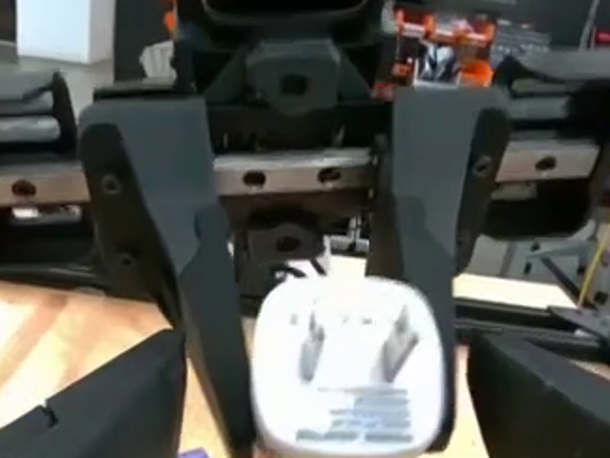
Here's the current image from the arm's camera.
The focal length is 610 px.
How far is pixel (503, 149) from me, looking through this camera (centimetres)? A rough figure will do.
16 centimetres.
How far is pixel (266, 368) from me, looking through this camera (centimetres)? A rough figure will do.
9 centimetres.
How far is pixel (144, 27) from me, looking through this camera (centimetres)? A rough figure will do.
406 centimetres.
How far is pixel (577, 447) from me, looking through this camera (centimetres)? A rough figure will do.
8 centimetres.
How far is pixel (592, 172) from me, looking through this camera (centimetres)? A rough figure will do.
18 centimetres.
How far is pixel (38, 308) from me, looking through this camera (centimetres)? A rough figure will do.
54 centimetres.
